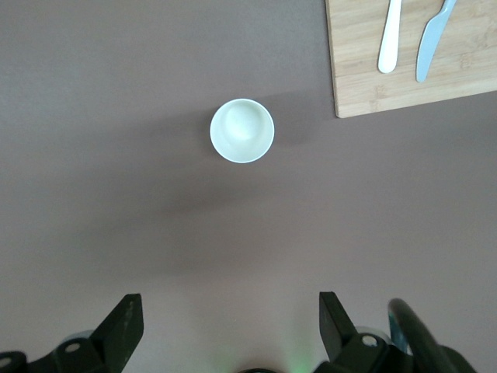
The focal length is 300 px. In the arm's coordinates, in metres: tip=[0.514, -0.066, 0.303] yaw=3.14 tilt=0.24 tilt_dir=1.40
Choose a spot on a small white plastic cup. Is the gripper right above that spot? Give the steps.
Small white plastic cup: at (242, 126)
Going straight down, the gripper lands at: (249, 156)
Offset right in the picture ≈ -0.009 m
Offset up in the picture ≈ 0.044 m
Picture right, in the arm's axes = (cos(yaw), sin(yaw)) = (cos(3.14), sin(3.14)) = (-1.000, 0.002)
Picture up, in the arm's axes = (-sin(yaw), cos(yaw)) = (-0.002, -1.000)
Move = offset right × picture right + offset up × picture up = -0.009 × (-1.000, 0.002) + 0.044 × (-0.002, -1.000) = (0.009, -0.044) m
New position = tip + move = (0.514, -0.066) + (0.009, -0.044) = (0.523, -0.110) m
Distance to move = √(0.009² + (-0.044)²) = 0.045 m
Lined up (within 0.02 m)? 0.045 ≥ 0.02, so no
